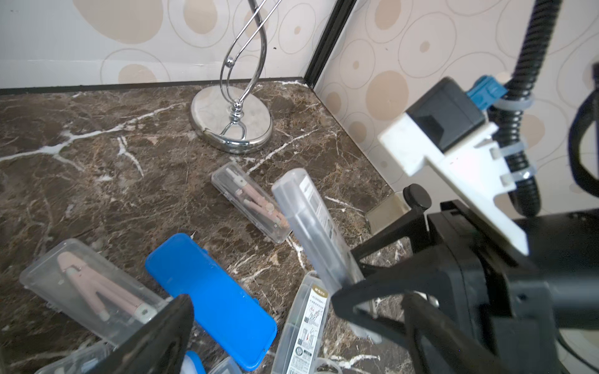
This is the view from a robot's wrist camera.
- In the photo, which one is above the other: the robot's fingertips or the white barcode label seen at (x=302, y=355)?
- The robot's fingertips.
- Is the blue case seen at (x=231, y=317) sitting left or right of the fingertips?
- Left.
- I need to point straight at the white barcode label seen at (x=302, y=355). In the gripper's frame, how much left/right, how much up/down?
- Right by 0.007 metres; down by 0.171 metres.
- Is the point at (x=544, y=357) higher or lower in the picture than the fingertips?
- Lower.
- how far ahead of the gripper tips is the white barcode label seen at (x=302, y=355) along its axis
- 0.065 metres.
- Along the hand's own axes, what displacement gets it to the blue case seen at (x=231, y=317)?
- Left by 0.069 metres; down by 0.130 metres; forward by 0.078 metres.
